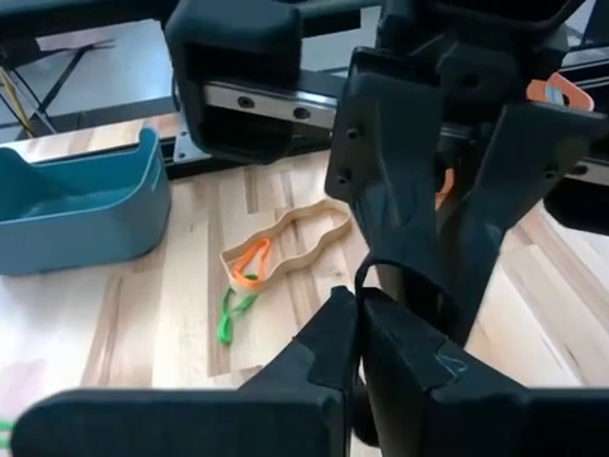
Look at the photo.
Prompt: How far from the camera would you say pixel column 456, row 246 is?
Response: 118mm

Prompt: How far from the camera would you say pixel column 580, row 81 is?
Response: 545mm

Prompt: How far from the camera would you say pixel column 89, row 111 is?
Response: 2701mm

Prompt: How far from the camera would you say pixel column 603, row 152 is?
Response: 139mm

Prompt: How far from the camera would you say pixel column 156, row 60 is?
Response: 3238mm

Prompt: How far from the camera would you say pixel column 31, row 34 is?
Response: 745mm

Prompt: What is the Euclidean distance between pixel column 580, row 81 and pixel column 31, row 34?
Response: 898mm

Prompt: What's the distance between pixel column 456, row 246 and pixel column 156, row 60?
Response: 3588mm

